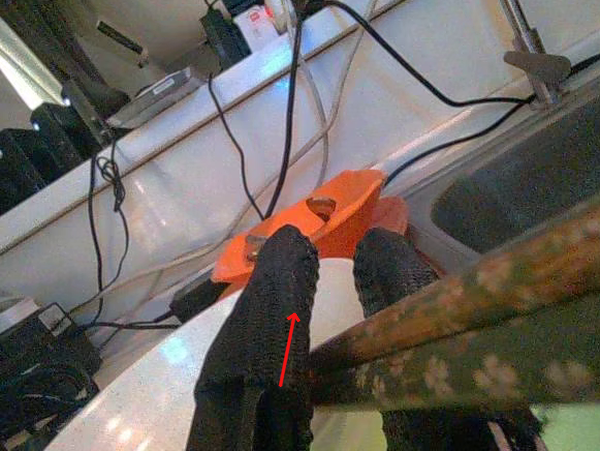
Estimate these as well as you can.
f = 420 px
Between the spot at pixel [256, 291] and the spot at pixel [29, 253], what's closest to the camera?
The spot at pixel [256, 291]

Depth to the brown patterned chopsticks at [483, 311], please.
0.052m

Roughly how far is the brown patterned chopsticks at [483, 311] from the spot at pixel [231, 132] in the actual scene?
0.513m

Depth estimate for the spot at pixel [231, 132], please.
0.536m

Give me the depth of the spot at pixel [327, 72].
0.523m

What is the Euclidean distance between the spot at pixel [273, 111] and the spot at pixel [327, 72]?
0.084m

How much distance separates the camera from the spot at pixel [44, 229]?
0.565m

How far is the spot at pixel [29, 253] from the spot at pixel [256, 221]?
0.319m

